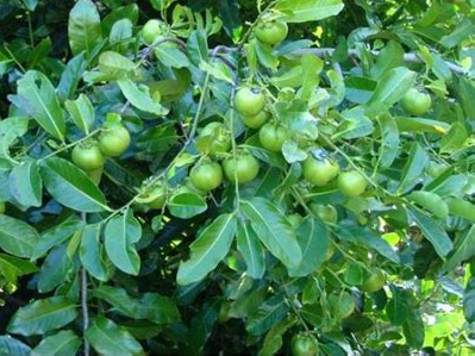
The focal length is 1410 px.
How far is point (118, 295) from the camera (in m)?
2.906
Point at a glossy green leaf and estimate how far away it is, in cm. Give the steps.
Position in the image: (43, 316)
Endpoints: (7, 326), (76, 306)
Apparent size = sqrt((76 - 7)**2 + (326 - 306)**2) = 72 px
Physical size ~ 14.5 cm
Depth = focal length * physical size / apparent size = 1410 * 14.5 / 72 = 284.0 cm
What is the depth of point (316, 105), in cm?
247.6
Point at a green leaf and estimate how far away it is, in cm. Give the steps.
Position in the image: (207, 249)
Endpoints: (181, 283), (233, 214)
Apparent size = sqrt((233 - 181)**2 + (283 - 214)**2) = 86 px
Physical size ~ 15.4 cm
Depth = focal length * physical size / apparent size = 1410 * 15.4 / 86 = 252.5 cm
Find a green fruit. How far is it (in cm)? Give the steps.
Position in the image: (242, 168)
Endpoints: (224, 169), (258, 167)
Apparent size = sqrt((258 - 224)**2 + (169 - 167)**2) = 34 px
Physical size ~ 6.1 cm
Depth = focal length * physical size / apparent size = 1410 * 6.1 / 34 = 253.0 cm
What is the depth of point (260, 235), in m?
2.490
